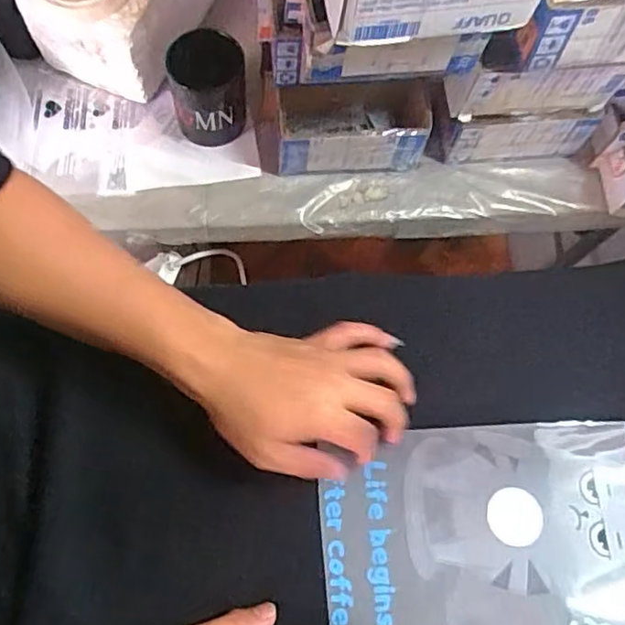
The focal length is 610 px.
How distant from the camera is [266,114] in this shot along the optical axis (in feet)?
2.34

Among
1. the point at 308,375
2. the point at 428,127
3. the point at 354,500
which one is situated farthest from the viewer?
the point at 428,127

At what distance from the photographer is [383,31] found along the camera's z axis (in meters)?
0.45

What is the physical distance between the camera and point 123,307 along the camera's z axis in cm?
39.4

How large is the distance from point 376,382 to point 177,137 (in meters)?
0.41

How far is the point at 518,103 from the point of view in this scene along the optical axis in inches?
24.25

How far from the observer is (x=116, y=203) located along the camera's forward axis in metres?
0.67

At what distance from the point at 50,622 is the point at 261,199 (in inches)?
17.43

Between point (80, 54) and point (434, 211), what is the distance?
1.430 ft

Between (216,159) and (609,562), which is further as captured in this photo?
(216,159)

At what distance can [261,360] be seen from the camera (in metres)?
0.41

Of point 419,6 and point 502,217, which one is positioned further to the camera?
point 502,217

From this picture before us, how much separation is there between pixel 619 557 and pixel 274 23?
0.55 m

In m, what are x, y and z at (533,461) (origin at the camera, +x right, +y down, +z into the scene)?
(0.163, 0.111, 0.473)

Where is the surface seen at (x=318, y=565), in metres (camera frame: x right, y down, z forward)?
(0.003, 0.179, 0.439)

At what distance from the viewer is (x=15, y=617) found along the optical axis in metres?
0.41

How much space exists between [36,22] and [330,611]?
652 millimetres

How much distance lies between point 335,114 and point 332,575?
473 mm

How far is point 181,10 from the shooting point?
648 millimetres

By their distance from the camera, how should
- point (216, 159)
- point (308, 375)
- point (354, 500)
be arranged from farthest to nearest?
point (216, 159) → point (354, 500) → point (308, 375)

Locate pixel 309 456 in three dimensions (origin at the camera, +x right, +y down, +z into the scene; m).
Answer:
(-0.003, 0.098, 0.421)

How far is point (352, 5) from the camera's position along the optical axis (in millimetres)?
422

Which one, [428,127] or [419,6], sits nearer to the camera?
[419,6]
